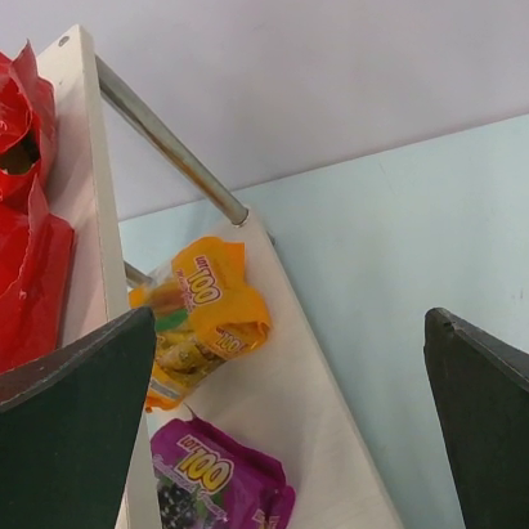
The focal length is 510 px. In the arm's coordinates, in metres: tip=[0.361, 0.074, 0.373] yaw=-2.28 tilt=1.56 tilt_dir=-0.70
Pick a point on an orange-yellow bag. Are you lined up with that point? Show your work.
Orange-yellow bag: pixel (213, 318)
Spot straight below the gripper: (514, 525)
Error right in the image ≈ -0.212 m
Error up in the image ≈ 0.181 m
Image right, in the arm's axes = (cos(yaw), sin(yaw)) = (cos(-2.28), sin(-2.28)) = (-0.651, -0.759)
Image up, in the arm's axes = (-sin(yaw), cos(yaw)) = (0.759, -0.651)
Move = error right × image right + error up × image up = -0.212 × (-0.651, -0.759) + 0.181 × (0.759, -0.651) = (0.275, 0.043) m
New position = tip + move = (0.361, 0.074) + (0.275, 0.043) = (0.636, 0.117) m
Distance to move = √(0.275² + 0.043²) = 0.278 m
Lined up (within 0.02 m)? 0.278 ≥ 0.02, so no
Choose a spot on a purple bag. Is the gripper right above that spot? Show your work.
Purple bag: pixel (227, 496)
Spot straight below the gripper: (514, 525)
Error right in the image ≈ -0.196 m
Error up in the image ≈ 0.021 m
Image right, in the arm's axes = (cos(yaw), sin(yaw)) = (cos(-2.28), sin(-2.28)) = (-0.651, -0.759)
Image up, in the arm's axes = (-sin(yaw), cos(yaw)) = (0.759, -0.651)
Move = error right × image right + error up × image up = -0.196 × (-0.651, -0.759) + 0.021 × (0.759, -0.651) = (0.144, 0.135) m
New position = tip + move = (0.361, 0.074) + (0.144, 0.135) = (0.505, 0.209) m
Distance to move = √(0.144² + 0.135²) = 0.197 m
Lined up (within 0.02 m)? 0.197 ≥ 0.02, so no
